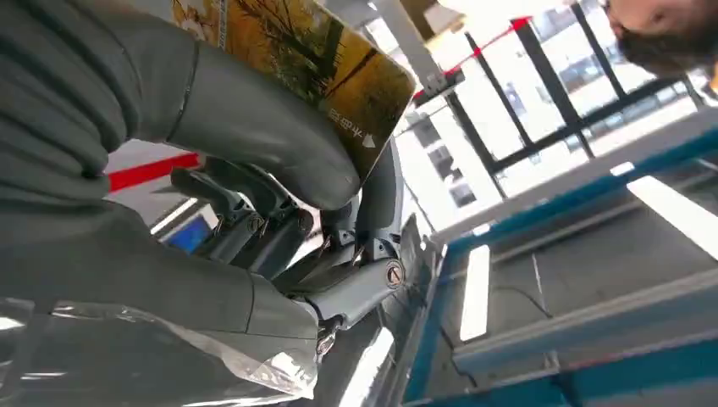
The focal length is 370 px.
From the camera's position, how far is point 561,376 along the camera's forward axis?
1829mm

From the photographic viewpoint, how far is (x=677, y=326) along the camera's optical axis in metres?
1.725

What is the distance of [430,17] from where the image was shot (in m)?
2.202

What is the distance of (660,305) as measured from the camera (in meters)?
1.750

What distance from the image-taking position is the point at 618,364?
5.424 ft

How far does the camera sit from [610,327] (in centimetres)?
187.5

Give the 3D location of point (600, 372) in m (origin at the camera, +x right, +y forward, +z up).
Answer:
(1.136, 1.708, -0.785)

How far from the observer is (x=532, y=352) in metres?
2.108

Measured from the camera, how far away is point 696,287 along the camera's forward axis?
1.693 m

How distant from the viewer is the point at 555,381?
184.7cm
